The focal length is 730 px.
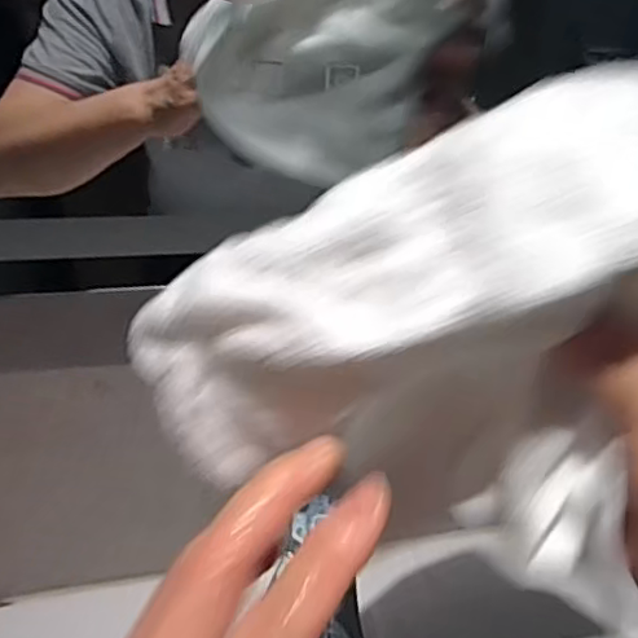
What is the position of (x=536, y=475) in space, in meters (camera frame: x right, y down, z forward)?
(0.077, 0.055, 0.253)

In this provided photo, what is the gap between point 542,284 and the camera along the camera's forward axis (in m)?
0.19

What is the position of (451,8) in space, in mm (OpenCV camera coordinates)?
(92, -217, 482)

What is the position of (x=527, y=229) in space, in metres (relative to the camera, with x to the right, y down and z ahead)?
(0.058, -0.025, 0.192)

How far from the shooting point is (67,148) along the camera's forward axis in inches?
28.45

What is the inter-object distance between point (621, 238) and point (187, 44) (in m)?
0.40

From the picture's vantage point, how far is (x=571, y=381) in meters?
0.24

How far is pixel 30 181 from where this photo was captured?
0.76 m

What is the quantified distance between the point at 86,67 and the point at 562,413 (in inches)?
27.84

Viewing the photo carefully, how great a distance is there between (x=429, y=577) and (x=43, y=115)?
0.54 metres

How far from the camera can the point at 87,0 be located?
80.6 cm

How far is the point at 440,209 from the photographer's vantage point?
19.9 centimetres

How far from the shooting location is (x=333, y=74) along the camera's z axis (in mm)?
504

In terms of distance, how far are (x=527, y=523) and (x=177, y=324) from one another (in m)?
0.14

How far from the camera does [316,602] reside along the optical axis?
0.654 ft

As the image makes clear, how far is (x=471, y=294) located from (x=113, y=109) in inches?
22.28

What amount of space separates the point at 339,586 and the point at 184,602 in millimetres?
43

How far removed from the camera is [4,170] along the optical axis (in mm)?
754
